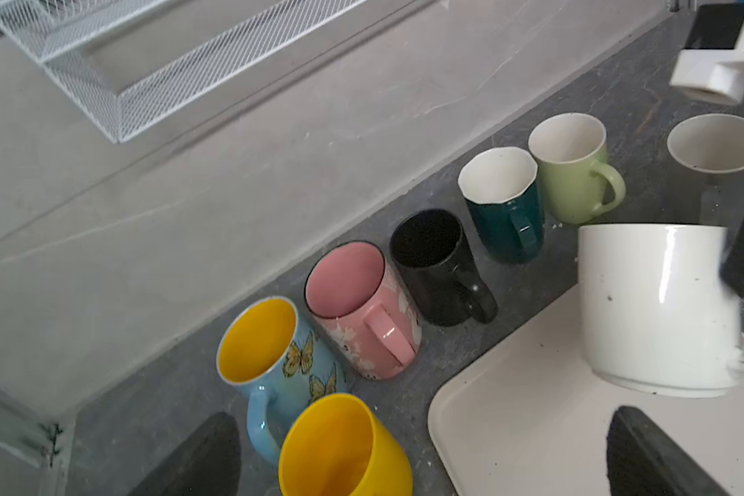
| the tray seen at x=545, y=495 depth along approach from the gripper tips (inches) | 6.0 |
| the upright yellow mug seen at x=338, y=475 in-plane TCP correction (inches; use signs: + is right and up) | -2.9, -12.5 |
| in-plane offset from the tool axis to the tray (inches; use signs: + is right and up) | 4.0, -11.1 |
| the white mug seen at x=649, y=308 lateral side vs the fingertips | right |
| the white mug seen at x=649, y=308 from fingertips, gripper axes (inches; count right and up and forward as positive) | 4.6, -2.7, 4.5 |
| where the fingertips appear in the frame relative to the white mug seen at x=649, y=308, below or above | below |
